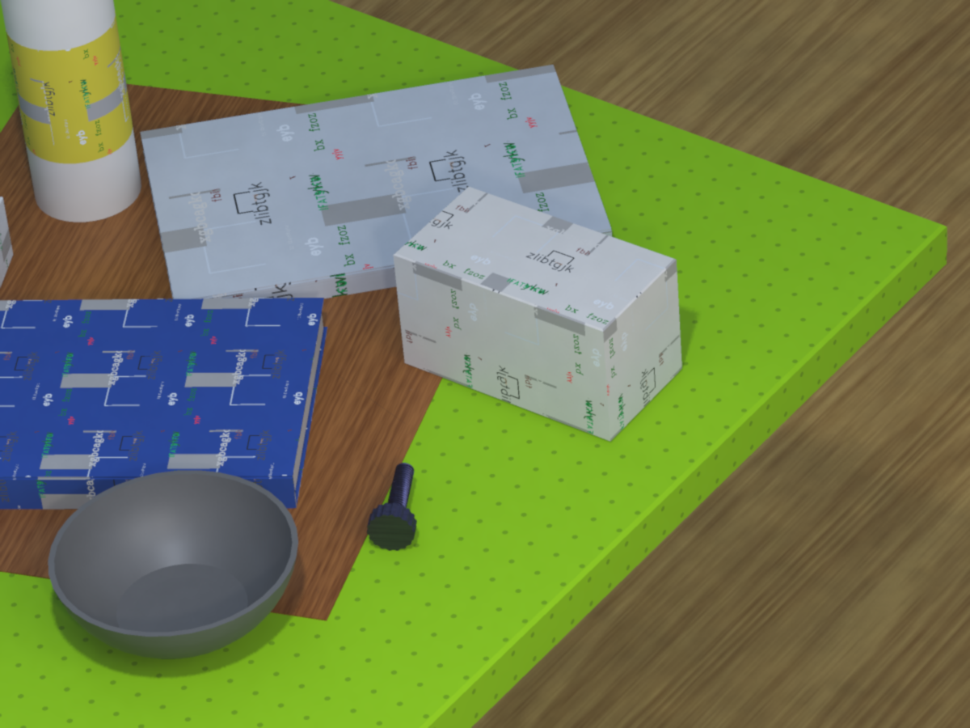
Looking at this photo, what's the depth of the box located at <539, 312>? Reply in plain English.
Answer:
2.02 m from the camera.
How far does the bowl located at <175, 562> lie from the point of view of this shot? Reply in plain English.
Answer:
It's roughly 1.99 m from the lens.
Estimate the camera's range to the book located at <356, 182>. Reply in plain English.
Answer:
It's 2.22 m away.
Checking: how far is the bolt located at <394, 514> from my camera right now? Reply in plain English.
Answer:
That's 1.98 m.
